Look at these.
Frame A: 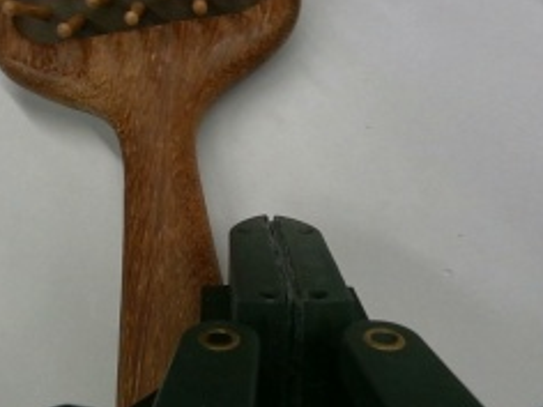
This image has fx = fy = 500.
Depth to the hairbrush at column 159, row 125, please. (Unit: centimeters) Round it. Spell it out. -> Eleven centimetres.
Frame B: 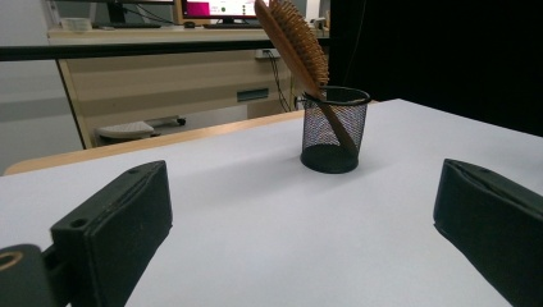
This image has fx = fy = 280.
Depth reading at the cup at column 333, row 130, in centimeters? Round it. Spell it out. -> Thirty-five centimetres.
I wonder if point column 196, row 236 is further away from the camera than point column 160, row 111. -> No.
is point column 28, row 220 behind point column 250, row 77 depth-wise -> No.
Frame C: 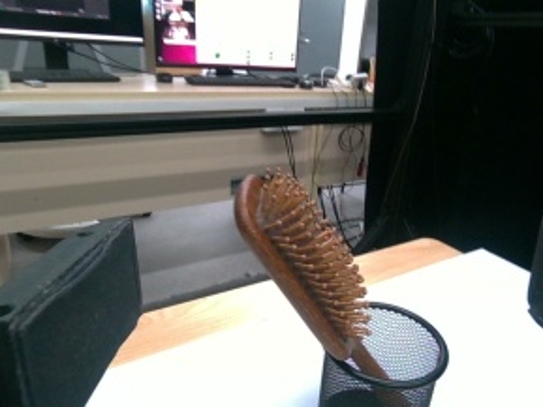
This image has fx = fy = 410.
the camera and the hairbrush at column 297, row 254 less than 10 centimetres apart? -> No.
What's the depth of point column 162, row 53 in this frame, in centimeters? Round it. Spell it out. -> One hundred sixty-one centimetres.
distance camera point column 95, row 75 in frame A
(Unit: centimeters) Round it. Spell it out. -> Eleven centimetres.
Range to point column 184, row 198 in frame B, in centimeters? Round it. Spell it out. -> Thirty-two centimetres.
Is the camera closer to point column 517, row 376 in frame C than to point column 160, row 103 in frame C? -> Yes.
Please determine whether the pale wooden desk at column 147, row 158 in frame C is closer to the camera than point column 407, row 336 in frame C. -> No.
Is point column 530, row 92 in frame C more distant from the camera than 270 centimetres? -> No.
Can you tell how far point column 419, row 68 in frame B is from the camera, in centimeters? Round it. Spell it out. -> One hundred forty-three centimetres.
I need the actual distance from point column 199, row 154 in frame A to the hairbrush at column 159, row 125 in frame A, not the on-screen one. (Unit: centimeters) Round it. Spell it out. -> Two centimetres.
